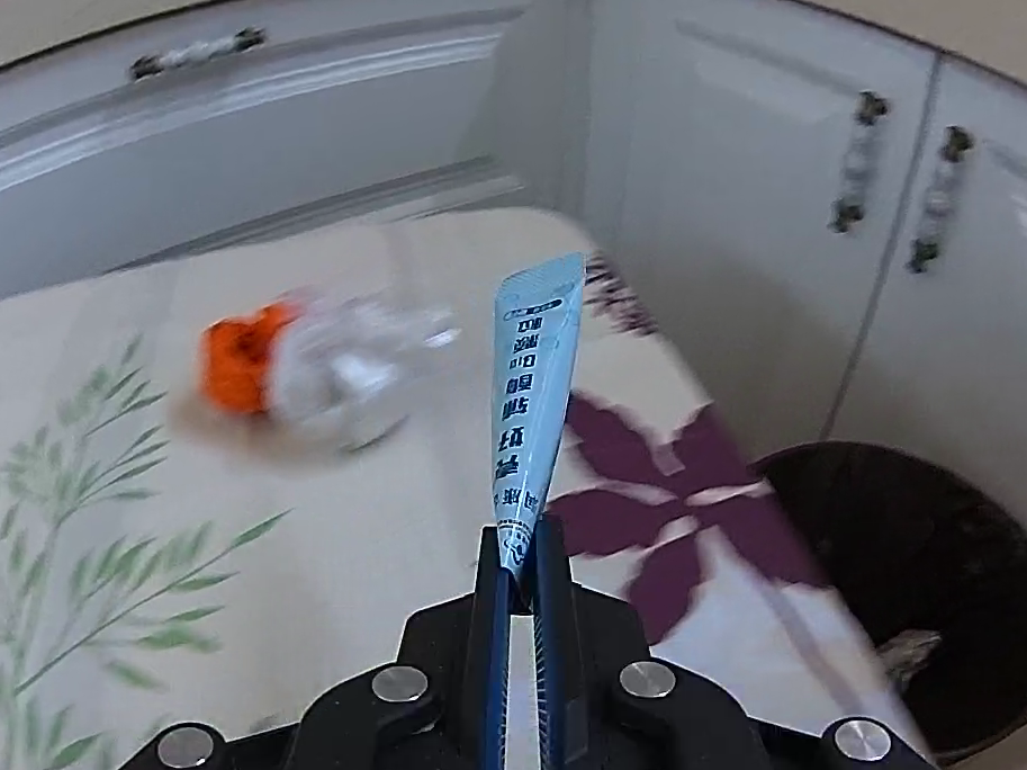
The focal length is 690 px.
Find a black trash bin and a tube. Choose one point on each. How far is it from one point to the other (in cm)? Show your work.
Black trash bin: at (913, 546), depth ≈ 48.8 cm
Tube: at (539, 303), depth ≈ 15.2 cm
Gap in the image plane ≈ 35.5 cm
Depth gap = 48.8 − 15.2 = 33.6 cm
Straight-line distance = √(gap in the image plane² + depth gap²) = √(35.5² + 33.6²) = 48.9 cm
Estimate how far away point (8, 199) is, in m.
0.456
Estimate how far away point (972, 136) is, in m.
0.388
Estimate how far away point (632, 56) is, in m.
0.659
